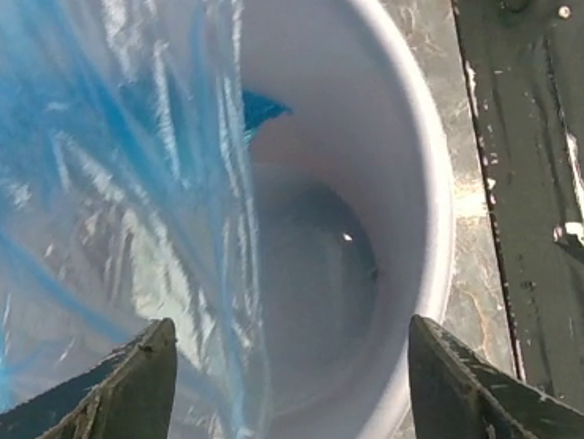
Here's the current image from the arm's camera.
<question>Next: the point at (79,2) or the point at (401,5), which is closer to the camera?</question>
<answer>the point at (79,2)</answer>
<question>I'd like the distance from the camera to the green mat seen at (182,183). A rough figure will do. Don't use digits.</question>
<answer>not in view</answer>
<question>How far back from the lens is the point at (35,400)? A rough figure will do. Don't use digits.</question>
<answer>nine centimetres</answer>
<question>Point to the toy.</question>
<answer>toy not found</answer>
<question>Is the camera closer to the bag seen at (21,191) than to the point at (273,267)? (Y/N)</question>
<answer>Y</answer>
